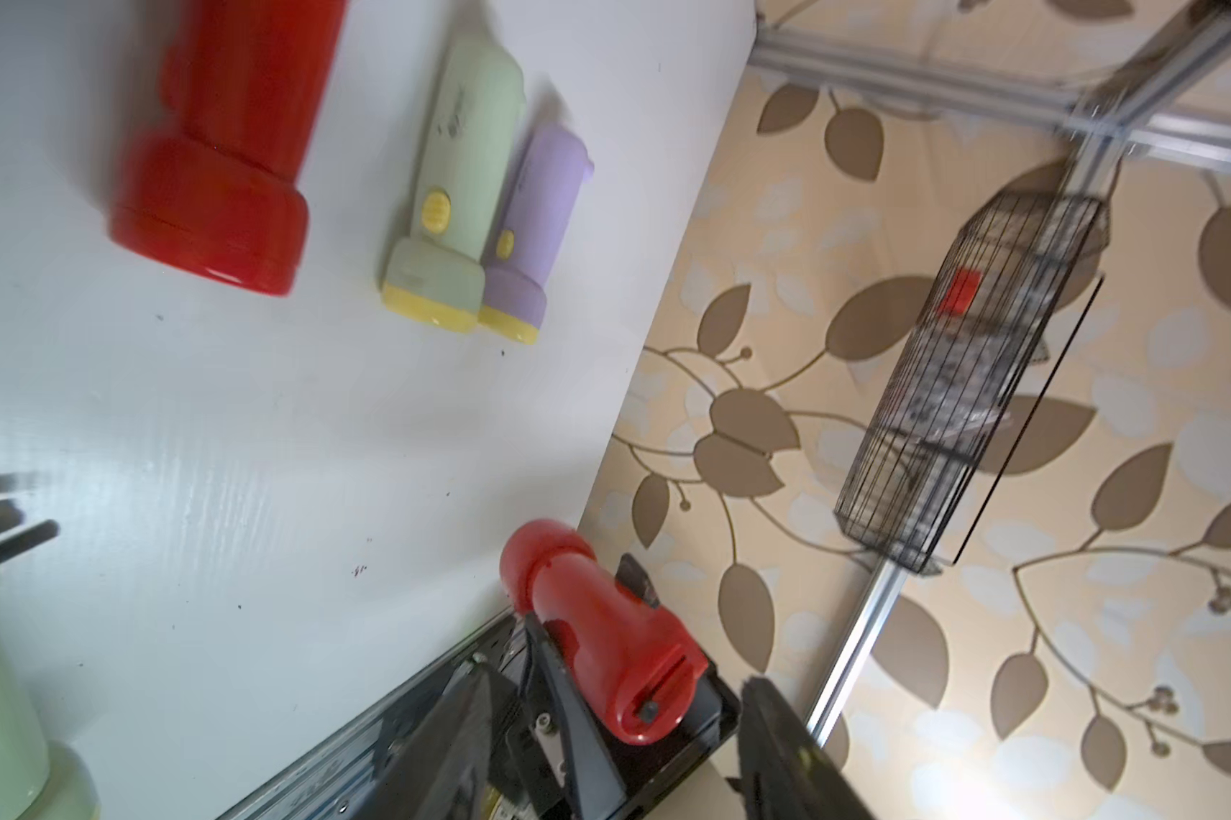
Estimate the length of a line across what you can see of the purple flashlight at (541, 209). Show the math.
True size ≈ 12.0 cm
Edges: (500, 333), (568, 132)
Apparent size = √((568 - 500)² + (333 - 132)²) = 212 px
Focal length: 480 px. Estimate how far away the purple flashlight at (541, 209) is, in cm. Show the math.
Distance from the camera = focal length · true size / apparent size = 480 · 12.0 / 212 = 27.2 cm
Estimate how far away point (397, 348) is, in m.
0.267
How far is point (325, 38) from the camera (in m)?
0.148
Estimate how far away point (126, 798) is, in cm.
22.3
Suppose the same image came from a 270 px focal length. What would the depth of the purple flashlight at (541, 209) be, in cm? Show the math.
Distance from the camera = focal length · true size / apparent size = 270 · 12.0 / 212 = 15.3 cm
